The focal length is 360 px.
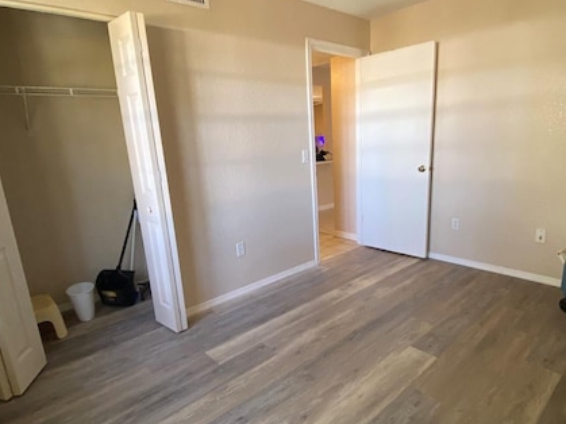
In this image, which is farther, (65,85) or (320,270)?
(320,270)

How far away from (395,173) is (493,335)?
6.14 feet

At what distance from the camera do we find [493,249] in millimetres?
3086

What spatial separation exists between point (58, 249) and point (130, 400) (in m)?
1.63

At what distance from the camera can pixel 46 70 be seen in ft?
9.41

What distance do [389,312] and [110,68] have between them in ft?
9.78

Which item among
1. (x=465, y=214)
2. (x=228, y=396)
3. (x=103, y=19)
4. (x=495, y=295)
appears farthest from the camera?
(x=465, y=214)

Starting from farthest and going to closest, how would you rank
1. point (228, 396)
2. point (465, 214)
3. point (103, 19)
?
point (465, 214)
point (103, 19)
point (228, 396)

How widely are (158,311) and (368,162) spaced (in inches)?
98.8

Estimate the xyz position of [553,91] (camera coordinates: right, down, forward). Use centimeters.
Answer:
(206, -92, 258)

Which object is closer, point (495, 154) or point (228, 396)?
point (228, 396)

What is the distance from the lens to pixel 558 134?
2.59 metres

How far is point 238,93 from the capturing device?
2.86 m

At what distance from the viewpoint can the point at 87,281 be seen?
10.4 feet

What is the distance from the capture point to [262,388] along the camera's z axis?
1912 millimetres

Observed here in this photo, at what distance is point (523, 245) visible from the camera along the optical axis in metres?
2.90

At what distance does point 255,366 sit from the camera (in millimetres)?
2098

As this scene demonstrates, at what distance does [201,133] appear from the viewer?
273 centimetres

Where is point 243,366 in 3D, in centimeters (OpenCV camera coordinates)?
(-22, 92, 211)

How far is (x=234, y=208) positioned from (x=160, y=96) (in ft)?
3.22

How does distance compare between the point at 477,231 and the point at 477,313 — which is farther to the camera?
the point at 477,231

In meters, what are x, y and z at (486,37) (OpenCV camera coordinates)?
(1.69, -1.44, 2.86)

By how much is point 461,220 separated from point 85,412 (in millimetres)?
3175
